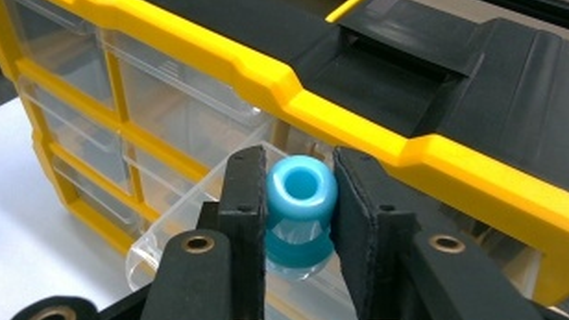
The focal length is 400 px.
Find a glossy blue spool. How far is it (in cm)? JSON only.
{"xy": [300, 180], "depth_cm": 9.9}
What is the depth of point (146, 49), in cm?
21.2
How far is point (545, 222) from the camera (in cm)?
13.5
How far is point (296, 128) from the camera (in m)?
0.186
